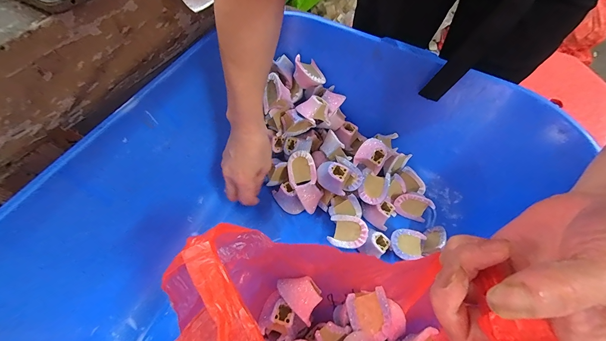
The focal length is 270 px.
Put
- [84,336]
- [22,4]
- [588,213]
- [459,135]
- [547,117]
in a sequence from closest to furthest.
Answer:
1. [588,213]
2. [22,4]
3. [84,336]
4. [547,117]
5. [459,135]

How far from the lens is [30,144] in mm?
271

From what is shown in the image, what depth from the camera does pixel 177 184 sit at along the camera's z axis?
0.374m

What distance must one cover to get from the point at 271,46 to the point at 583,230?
30.5 centimetres

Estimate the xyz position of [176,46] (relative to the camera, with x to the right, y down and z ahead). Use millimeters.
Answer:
(-170, -167, 368)

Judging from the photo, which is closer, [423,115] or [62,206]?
[62,206]

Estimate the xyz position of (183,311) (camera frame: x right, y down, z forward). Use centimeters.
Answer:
(-9.4, 11.1, 21.5)

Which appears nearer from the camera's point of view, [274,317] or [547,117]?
[274,317]

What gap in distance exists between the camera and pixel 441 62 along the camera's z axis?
38.9 cm

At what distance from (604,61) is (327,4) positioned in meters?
1.508

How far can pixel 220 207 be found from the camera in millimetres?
416

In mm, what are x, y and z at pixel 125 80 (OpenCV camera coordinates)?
(-212, -107, 326)

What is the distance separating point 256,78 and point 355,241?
9.63 inches

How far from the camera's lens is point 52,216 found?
26.2cm

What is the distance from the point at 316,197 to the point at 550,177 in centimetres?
30.5

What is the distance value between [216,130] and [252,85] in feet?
0.408

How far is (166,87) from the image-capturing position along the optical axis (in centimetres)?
33.2

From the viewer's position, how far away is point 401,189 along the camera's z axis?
440mm

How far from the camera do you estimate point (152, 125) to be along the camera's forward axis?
32.6 cm

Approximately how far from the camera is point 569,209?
153 mm

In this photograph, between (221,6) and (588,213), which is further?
(221,6)

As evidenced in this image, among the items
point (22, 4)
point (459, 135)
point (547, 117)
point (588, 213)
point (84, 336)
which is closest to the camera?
point (588, 213)

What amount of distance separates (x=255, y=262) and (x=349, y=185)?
0.180 m
